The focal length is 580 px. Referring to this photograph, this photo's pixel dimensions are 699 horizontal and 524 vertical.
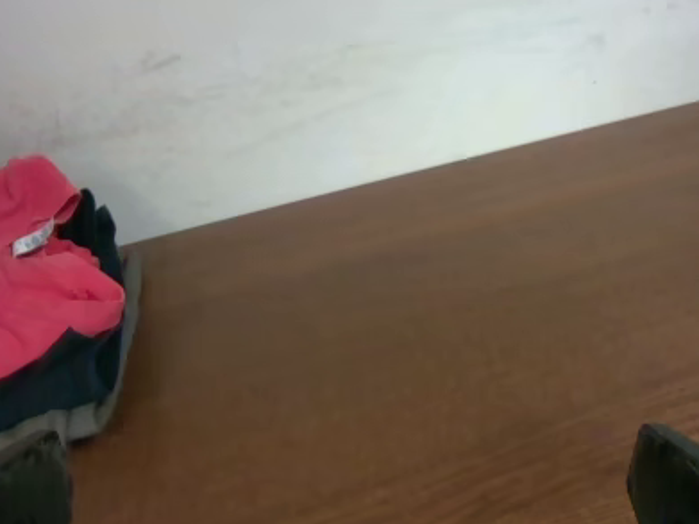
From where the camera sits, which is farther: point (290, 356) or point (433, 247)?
point (433, 247)

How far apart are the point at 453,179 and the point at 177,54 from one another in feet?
0.980

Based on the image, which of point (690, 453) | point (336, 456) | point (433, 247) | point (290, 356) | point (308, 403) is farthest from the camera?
point (433, 247)

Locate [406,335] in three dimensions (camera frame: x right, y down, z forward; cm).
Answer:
(4.0, 5.0, 40.2)

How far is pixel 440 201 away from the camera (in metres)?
0.572

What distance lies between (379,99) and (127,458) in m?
0.416

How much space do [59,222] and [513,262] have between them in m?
0.371

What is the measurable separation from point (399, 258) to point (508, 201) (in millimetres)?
132

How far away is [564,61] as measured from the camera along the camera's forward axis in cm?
62.0

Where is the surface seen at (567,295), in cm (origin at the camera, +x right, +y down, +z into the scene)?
(15.4, 2.4, 40.7)

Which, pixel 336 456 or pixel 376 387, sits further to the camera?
pixel 376 387

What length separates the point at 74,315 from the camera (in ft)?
1.247

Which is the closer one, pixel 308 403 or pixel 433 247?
pixel 308 403

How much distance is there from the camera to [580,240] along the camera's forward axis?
18.36 inches

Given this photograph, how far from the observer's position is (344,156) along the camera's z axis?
0.623 m

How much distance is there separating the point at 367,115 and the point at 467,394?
0.354 m

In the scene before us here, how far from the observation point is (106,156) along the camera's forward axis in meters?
0.574

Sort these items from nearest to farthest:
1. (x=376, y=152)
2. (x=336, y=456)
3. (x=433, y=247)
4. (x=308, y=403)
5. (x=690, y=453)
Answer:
(x=690, y=453)
(x=336, y=456)
(x=308, y=403)
(x=433, y=247)
(x=376, y=152)

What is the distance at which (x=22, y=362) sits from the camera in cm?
36.5

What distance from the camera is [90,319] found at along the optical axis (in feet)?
1.257

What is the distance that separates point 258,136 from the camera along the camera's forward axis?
595 millimetres

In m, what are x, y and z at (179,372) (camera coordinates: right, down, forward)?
(-0.120, 0.078, 0.412)

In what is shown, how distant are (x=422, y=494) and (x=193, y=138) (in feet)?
1.395
